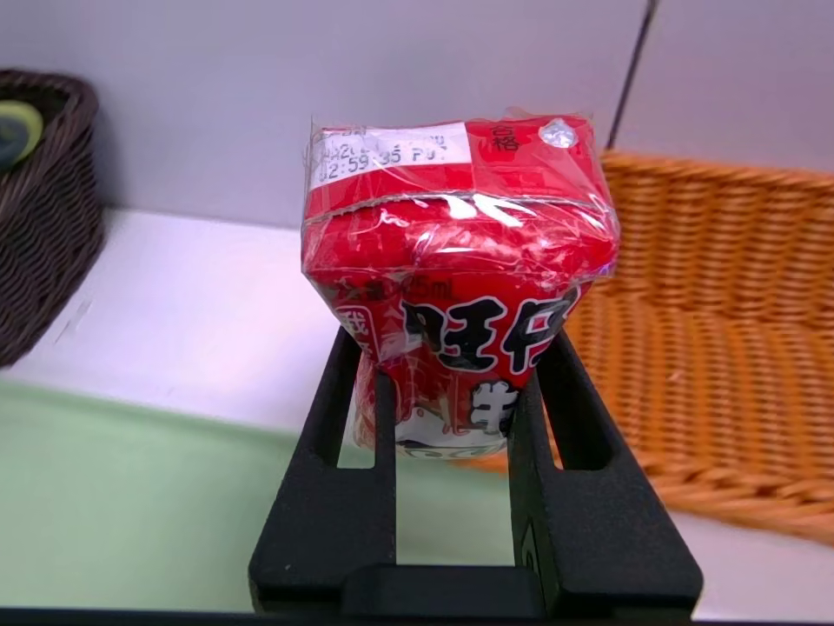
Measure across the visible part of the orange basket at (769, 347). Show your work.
Physical span ≈ 18.1 cm
Edges: (747, 526), (781, 169)
Apparent span = √((781 - 747)² + (526 - 169)²) = 359 px
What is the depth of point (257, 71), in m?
0.326
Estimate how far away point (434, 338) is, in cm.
9.0
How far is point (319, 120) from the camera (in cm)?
34.1
